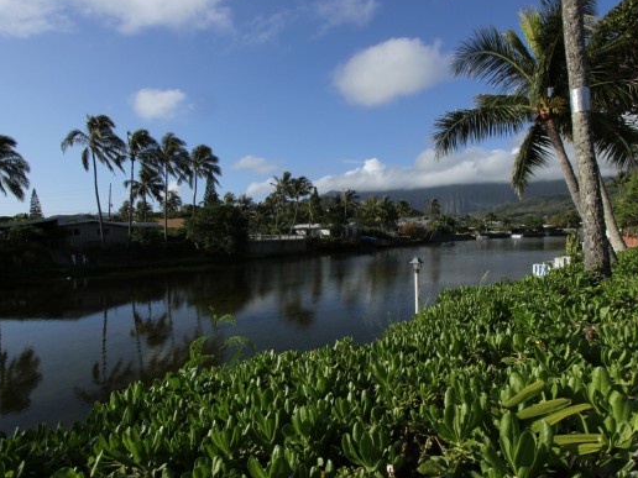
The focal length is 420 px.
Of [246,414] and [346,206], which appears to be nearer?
[246,414]

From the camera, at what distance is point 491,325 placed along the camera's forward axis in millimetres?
3102

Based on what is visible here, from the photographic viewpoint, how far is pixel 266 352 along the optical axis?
3029 mm

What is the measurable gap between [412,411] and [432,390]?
236mm

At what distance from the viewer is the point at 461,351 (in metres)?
2.36

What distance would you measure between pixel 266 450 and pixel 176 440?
0.32 metres

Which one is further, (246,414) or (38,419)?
(38,419)

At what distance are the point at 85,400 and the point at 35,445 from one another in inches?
278

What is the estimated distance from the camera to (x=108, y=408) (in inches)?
85.2

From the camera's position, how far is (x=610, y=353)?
6.46ft

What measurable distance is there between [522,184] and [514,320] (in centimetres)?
950

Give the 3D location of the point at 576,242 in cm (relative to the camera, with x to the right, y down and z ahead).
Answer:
(748, 11, 1170)

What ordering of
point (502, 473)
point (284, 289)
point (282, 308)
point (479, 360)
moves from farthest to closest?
point (284, 289)
point (282, 308)
point (479, 360)
point (502, 473)

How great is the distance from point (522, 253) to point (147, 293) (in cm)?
3373

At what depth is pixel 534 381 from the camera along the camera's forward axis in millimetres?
1568

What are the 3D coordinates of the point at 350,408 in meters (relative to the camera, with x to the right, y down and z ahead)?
(0.13, 0.66, 1.62)

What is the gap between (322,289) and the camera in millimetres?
20263

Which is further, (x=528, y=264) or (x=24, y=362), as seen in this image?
(x=528, y=264)

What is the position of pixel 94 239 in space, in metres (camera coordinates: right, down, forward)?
(-18.43, 0.08, 36.83)

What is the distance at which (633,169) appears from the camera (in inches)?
394

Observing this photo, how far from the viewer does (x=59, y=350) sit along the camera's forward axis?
11.2m

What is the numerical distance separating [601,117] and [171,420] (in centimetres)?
1086

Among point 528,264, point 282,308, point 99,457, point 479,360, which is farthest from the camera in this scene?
point 528,264
